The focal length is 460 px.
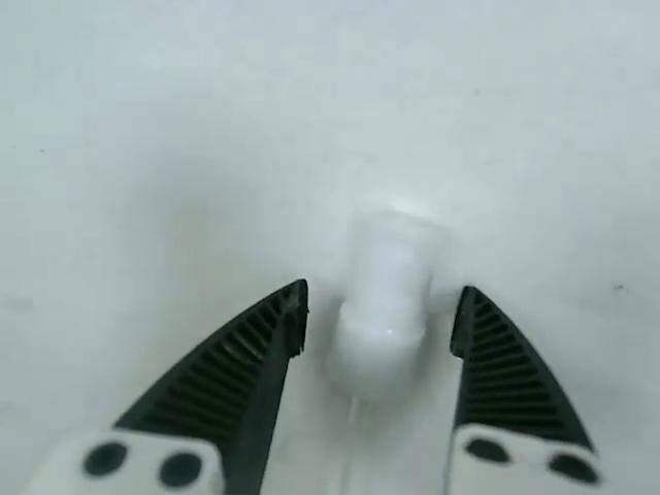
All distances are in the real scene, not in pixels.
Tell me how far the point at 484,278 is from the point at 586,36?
0.066 m

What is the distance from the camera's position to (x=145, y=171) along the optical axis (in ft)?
0.469

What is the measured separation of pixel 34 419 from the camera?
0.612ft

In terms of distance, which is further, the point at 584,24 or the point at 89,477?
the point at 584,24

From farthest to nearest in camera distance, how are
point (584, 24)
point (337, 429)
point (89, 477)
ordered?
point (337, 429) > point (584, 24) > point (89, 477)

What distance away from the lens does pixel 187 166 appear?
0.140 metres

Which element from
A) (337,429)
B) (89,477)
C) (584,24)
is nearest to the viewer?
(89,477)

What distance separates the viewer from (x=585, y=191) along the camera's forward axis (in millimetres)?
121

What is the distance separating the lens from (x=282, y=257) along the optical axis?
0.143 meters

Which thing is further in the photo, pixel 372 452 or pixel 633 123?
pixel 372 452

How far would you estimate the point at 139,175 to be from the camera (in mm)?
144

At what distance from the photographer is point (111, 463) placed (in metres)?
0.075

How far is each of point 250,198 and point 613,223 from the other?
100 mm

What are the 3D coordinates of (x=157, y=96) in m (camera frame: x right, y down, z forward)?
(-0.053, -0.044, 0.135)

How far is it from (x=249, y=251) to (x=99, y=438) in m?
0.076

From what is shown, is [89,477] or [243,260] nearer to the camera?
[89,477]

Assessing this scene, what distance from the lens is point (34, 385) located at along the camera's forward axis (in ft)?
0.592

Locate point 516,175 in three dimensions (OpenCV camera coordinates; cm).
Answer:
(4.6, -1.9, 12.3)

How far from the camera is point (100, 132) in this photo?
142 millimetres

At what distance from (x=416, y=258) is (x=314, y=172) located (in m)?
0.038

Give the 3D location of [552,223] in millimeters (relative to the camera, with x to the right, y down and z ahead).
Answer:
(57, -7, 125)

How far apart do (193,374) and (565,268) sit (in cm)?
10.0

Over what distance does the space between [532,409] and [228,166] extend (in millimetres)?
101
